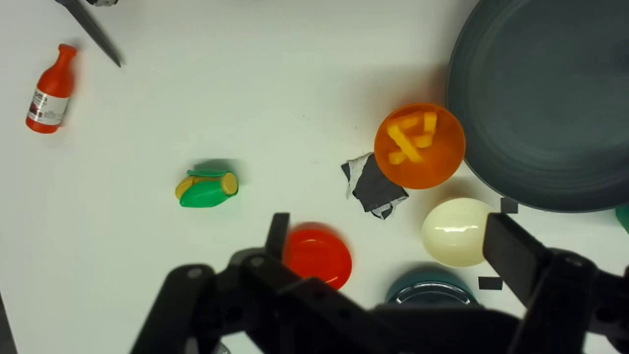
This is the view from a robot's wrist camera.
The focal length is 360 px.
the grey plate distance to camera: 35cm
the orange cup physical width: 8cm
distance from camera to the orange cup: 32cm
